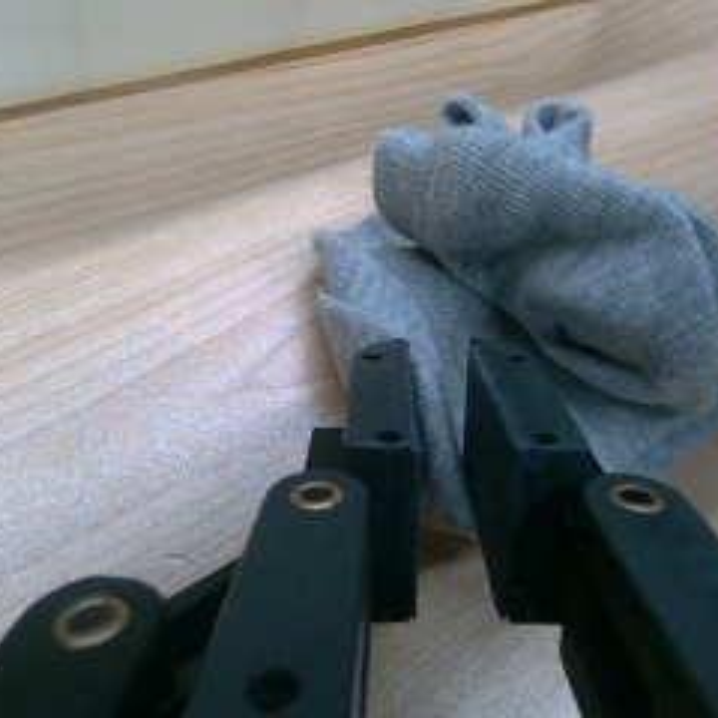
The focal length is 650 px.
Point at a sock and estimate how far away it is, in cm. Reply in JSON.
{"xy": [578, 270], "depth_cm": 9.8}
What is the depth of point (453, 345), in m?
0.11
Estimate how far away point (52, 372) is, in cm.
11.1
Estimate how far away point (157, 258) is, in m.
0.13
